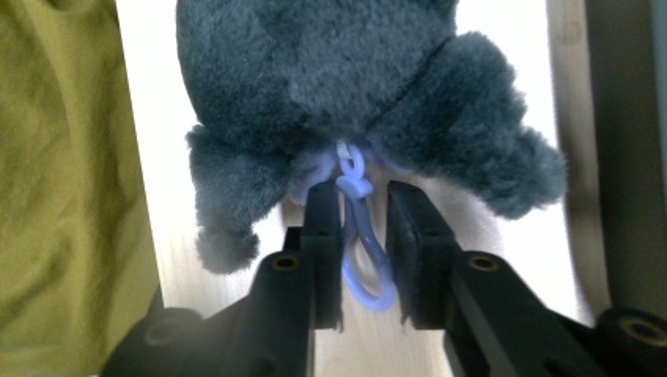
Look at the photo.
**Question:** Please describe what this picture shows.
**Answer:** A black gripper is positioned around a purple loop attached to a dark, furry plush item lying on a pale surface, with olive green fabric to the left.

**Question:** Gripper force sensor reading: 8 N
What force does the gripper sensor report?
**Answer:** 8 N

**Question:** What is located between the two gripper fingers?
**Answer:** A light purple loop is between the two gripper fingers.

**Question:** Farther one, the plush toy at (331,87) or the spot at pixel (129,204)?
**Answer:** The spot at pixel (129,204).

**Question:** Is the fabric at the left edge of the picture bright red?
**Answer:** No, it is olive green.

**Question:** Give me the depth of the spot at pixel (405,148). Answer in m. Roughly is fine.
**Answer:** 0.08 metres.

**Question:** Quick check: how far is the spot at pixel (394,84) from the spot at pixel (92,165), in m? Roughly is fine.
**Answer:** 0.18 metres.

